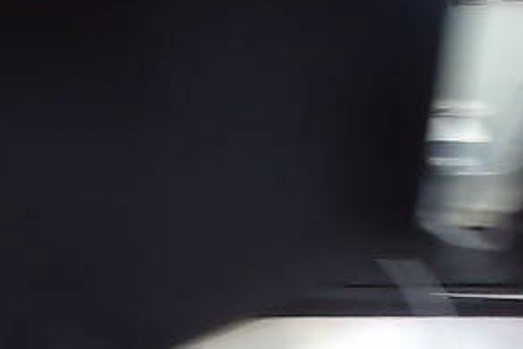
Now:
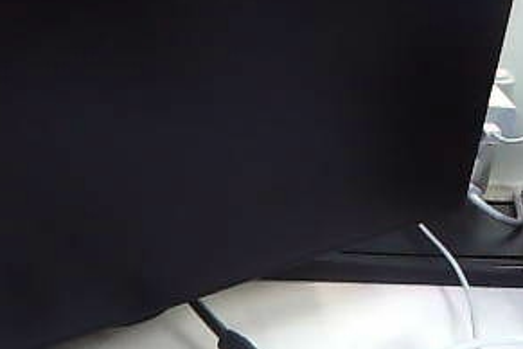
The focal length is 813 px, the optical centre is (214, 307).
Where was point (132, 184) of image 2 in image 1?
[118, 253]
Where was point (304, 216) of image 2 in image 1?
[284, 266]
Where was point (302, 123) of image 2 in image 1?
[278, 183]
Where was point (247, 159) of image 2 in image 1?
[226, 220]
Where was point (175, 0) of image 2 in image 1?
[151, 89]
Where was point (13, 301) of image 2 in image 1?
out of view
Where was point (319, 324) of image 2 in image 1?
out of view
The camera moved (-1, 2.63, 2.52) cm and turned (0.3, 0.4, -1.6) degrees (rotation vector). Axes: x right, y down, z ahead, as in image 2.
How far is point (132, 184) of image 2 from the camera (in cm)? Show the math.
In image 1: (118, 253)
Lens distortion: small
Without the rotation = (118, 253) rotated by (-0.3, -0.4, 1.6) degrees = (114, 254)
Disparity in y = 254 - 184 = 70 px
Pixels from centre = 254 - 307 = -53 px
Depth = (focal length * move down - pixels from centre * move ahead) / disparity = (813 * 2.63 - (-53) * 2.52) / 70 = (2138.19 - (-133.56)) / 70 = 2271.75 / 70 = 32.5 cm
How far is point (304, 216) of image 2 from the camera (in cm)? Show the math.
In image 1: (284, 266)
Lens distortion: small
Without the rotation = (284, 266) rotated by (-0.3, -0.4, 1.6) degrees = (279, 272)
Disparity in y = 272 - 216 = 56 px
Pixels from centre = 272 - 307 = -35 px
Depth = (focal length * move down - pixels from centre * move ahead) / disparity = (813 * 2.63 - (-35) * 2.52) / 56 = (2138.19 - (-88.2)) / 56 = 2226.39 / 56 = 39.8 cm
